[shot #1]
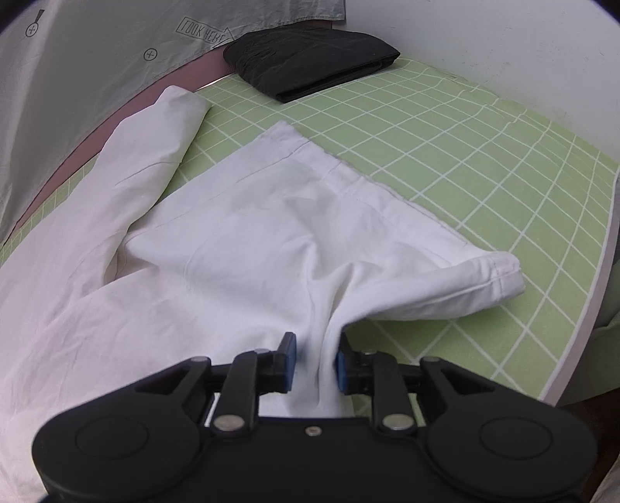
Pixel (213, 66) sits 47.0 centimetres from the camera.
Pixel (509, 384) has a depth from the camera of 14.4 centimetres.
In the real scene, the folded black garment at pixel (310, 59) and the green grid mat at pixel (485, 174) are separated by 33.0 centimetres, point to point.
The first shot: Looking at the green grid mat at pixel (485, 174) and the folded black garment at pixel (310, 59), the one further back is the folded black garment.
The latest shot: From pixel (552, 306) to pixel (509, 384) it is 7.4 centimetres.
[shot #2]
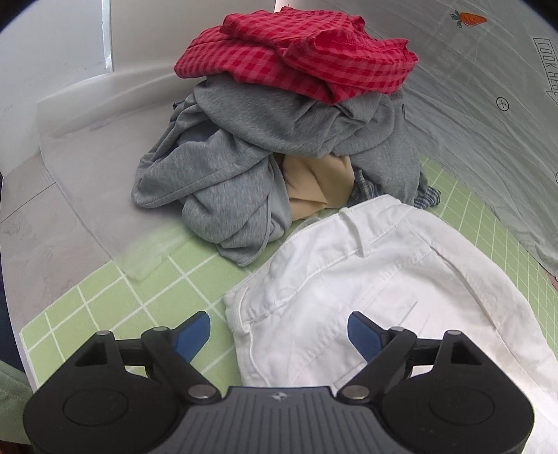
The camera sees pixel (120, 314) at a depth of 18.8 centimetres.
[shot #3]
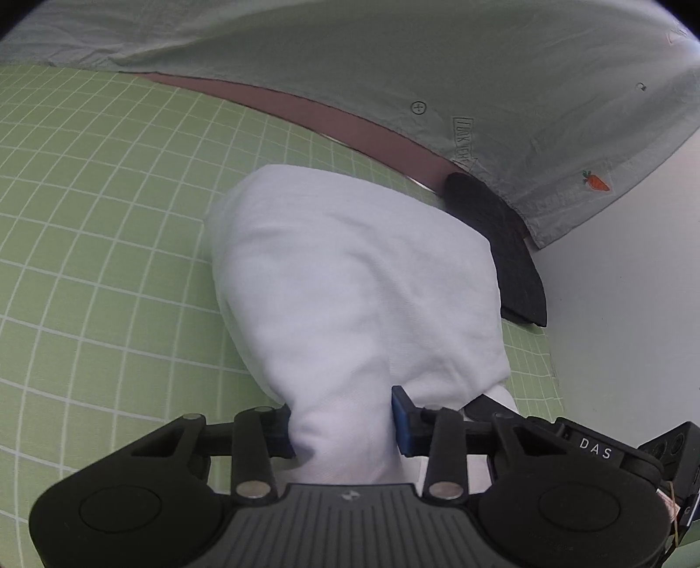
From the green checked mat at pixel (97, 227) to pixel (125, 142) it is 12.9 centimetres.
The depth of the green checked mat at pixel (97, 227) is 21.1 centimetres.
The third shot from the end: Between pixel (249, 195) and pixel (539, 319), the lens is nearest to pixel (539, 319).
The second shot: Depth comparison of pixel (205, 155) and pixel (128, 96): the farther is pixel (128, 96).
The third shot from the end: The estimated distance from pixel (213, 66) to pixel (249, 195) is 45.4 centimetres.
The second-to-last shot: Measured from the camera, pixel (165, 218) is 25.0 centimetres away.
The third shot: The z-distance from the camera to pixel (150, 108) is 30.2 centimetres.
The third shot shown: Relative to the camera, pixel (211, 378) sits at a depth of 22.3 centimetres.
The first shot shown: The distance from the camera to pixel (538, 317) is 16.2 centimetres.
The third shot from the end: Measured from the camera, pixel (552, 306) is 16.4 centimetres away.
